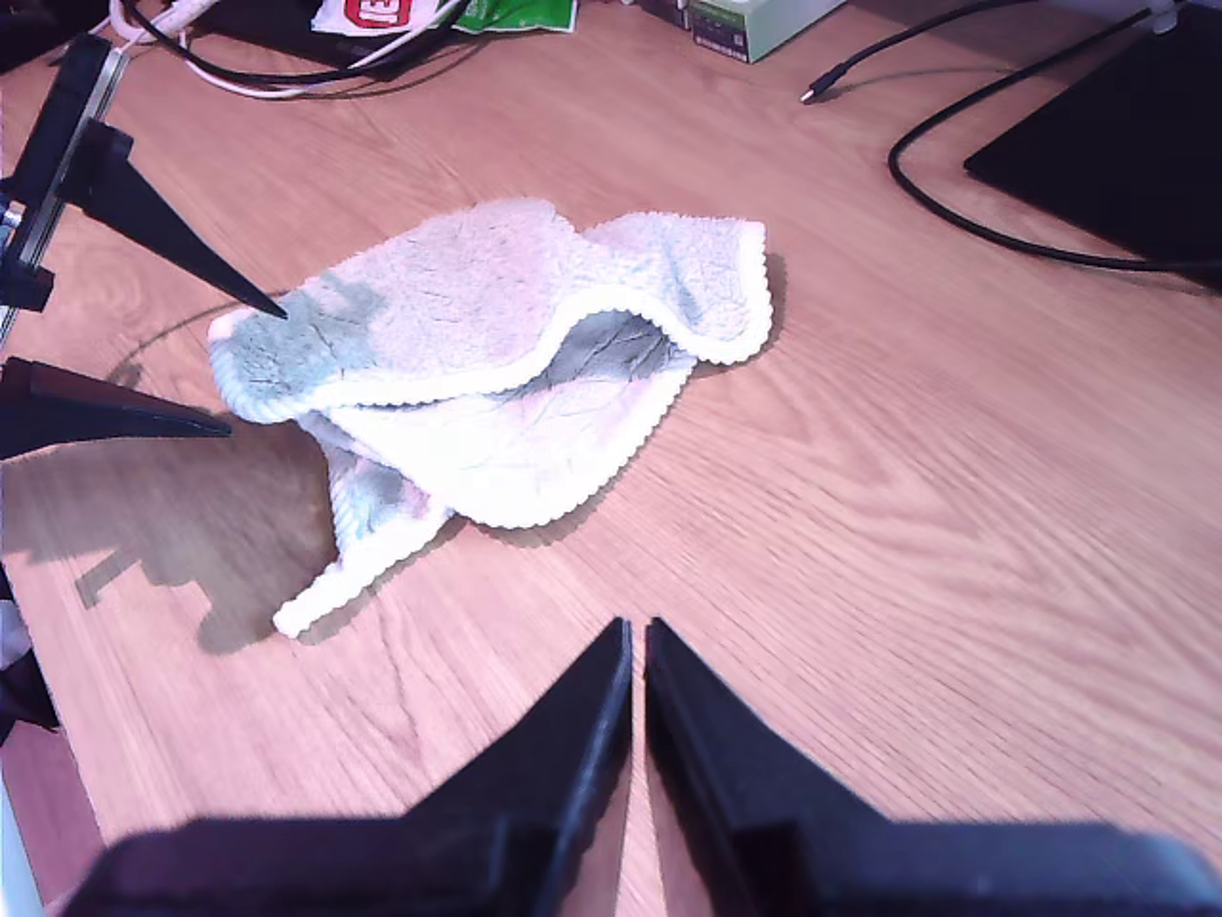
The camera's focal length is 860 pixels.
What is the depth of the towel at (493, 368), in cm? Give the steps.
Real span: about 20.8 cm
Edge pixels: (321, 446), (763, 247)
Apparent span = sqrt((763 - 321)^2 + (446 - 247)^2) = 485 px
Depth = focal length * real span / apparent span = 860 * 20.8 / 485 = 36.9 cm
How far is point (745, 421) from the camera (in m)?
0.345
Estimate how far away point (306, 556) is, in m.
0.343
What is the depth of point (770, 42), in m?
0.507
